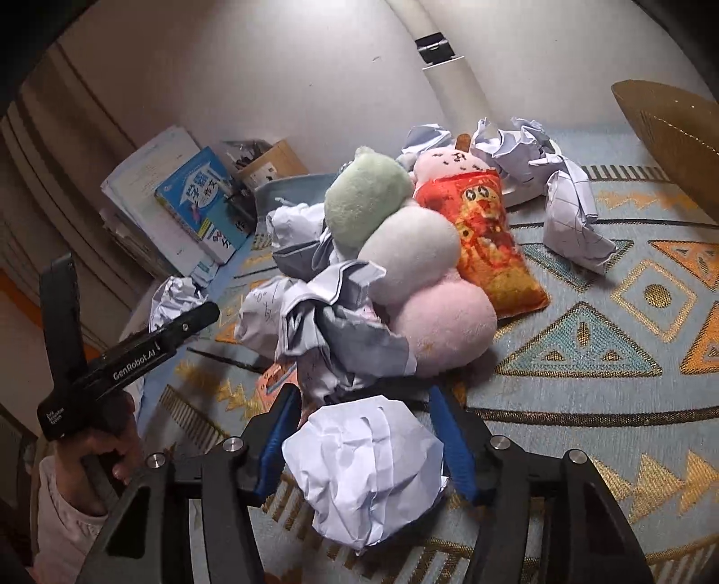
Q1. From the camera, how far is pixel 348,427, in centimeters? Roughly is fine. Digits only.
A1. 8

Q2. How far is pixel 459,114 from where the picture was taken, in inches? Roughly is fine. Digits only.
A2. 10

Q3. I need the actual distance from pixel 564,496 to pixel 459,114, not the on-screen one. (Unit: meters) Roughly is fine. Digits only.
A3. 0.36

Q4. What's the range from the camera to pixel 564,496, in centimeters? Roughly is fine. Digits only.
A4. 4

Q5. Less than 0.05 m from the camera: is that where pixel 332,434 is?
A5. No.

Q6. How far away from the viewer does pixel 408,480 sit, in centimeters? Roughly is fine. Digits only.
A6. 7

